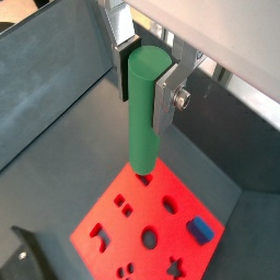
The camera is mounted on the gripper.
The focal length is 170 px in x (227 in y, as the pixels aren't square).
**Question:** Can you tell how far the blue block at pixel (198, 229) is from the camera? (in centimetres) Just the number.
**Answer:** 31.3

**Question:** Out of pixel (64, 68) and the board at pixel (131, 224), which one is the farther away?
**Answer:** pixel (64, 68)

